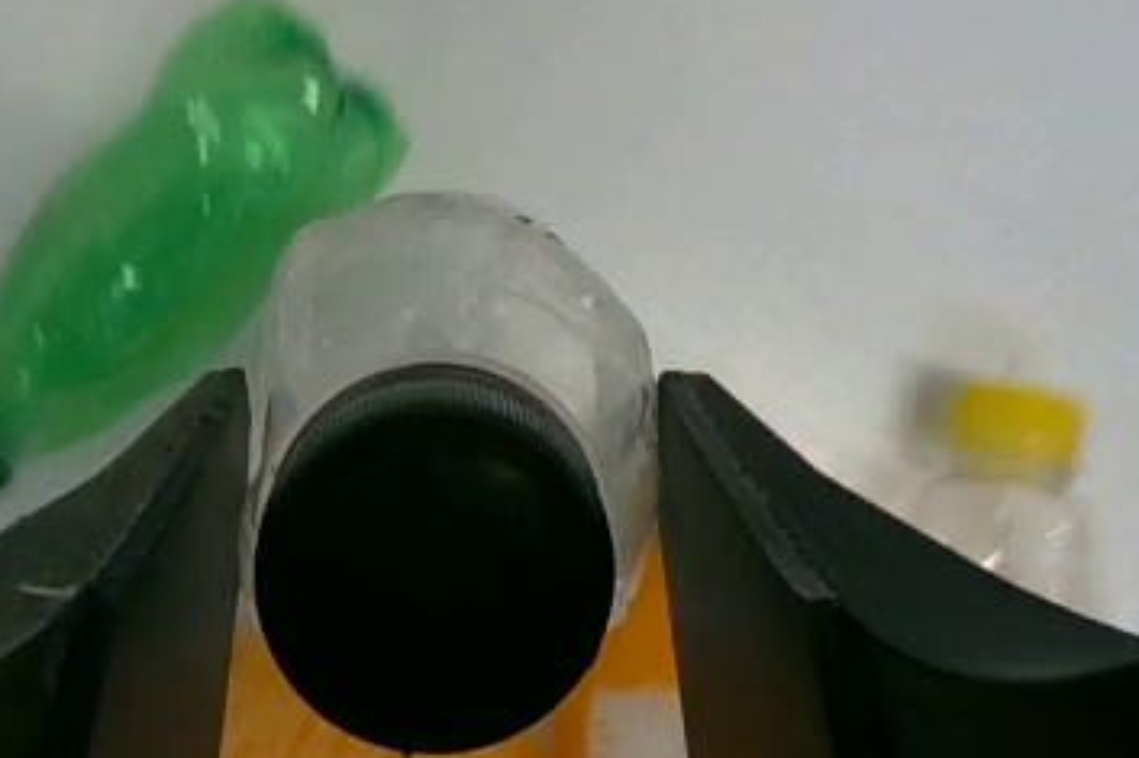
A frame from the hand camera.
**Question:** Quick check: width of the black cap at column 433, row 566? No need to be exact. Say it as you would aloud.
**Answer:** three centimetres

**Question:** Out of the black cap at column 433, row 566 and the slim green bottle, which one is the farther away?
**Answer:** the slim green bottle

